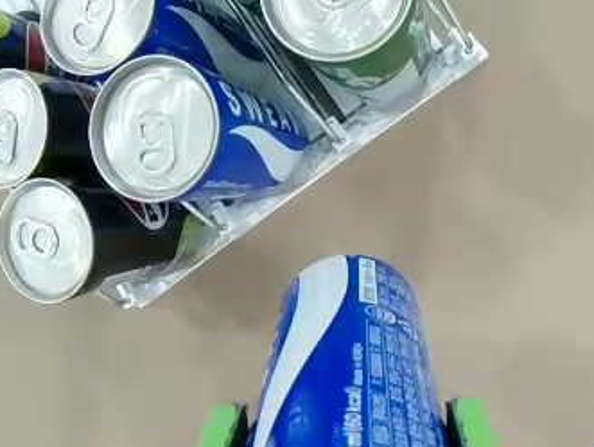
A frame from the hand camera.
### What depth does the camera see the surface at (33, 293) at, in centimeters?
26.3

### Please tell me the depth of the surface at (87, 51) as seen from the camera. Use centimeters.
22.9

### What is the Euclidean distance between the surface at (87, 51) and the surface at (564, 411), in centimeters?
30.1

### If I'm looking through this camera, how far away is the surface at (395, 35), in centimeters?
20.7

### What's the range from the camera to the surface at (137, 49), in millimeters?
225

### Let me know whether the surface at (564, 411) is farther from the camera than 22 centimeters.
Yes

